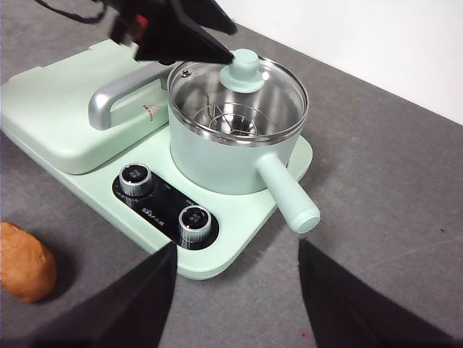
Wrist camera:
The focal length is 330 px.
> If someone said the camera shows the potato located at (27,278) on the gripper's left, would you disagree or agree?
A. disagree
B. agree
B
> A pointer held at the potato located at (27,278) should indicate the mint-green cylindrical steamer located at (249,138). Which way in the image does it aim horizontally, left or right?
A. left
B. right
B
